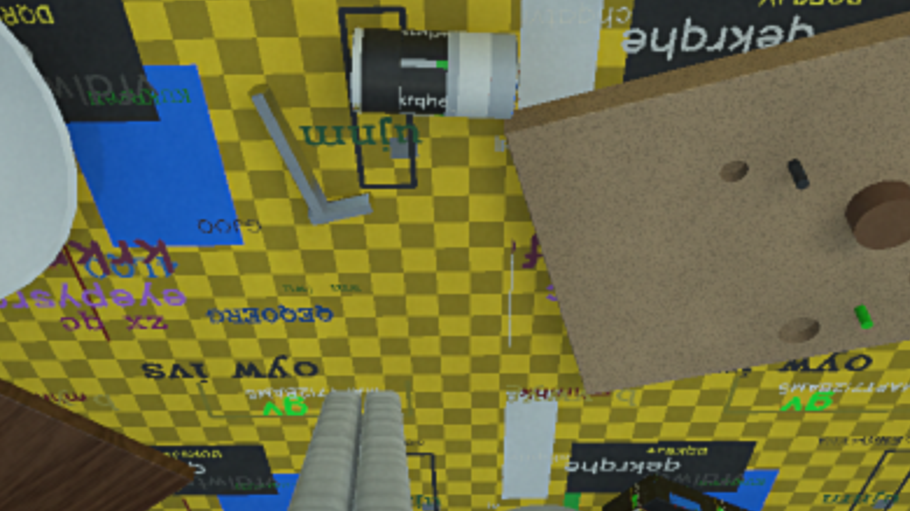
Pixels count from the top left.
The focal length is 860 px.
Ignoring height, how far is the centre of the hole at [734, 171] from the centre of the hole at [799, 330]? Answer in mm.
96

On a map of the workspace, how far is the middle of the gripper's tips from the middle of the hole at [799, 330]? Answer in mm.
218

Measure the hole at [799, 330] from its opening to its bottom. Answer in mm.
6

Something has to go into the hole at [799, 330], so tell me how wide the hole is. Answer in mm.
17

